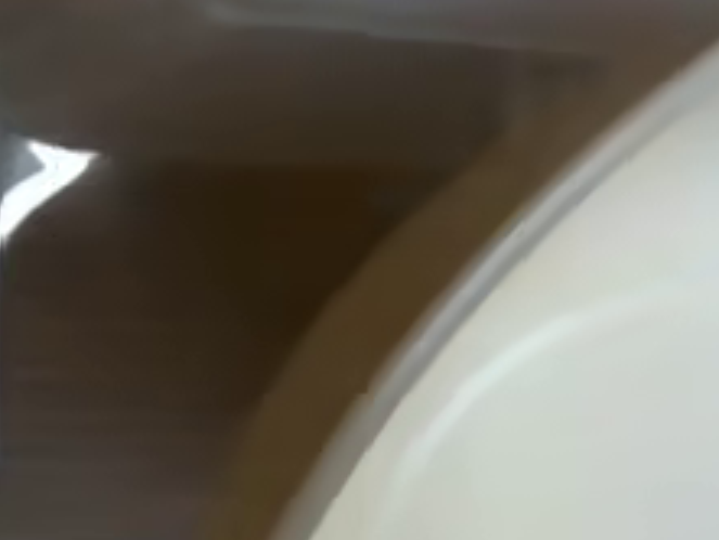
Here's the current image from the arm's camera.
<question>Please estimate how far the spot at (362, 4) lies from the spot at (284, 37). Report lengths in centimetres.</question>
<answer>1.8</answer>
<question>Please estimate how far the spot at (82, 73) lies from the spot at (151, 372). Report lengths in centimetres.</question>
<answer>5.9</answer>
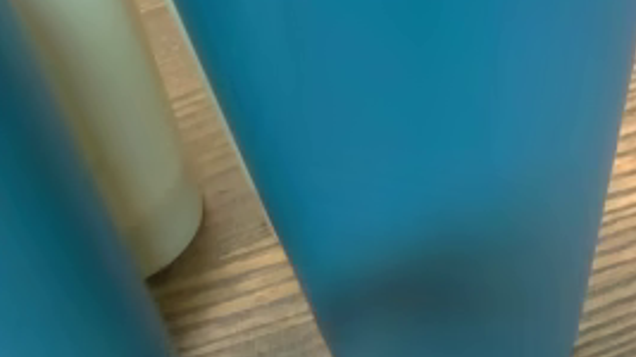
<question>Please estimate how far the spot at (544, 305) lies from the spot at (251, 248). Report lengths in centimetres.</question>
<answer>15.3</answer>
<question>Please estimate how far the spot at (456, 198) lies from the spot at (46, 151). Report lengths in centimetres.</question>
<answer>8.9</answer>
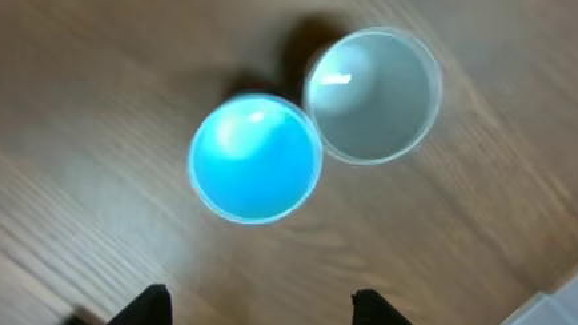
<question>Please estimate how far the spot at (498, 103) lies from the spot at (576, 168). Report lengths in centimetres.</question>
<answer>9.6</answer>
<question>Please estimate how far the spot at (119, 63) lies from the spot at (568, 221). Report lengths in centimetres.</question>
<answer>39.5</answer>
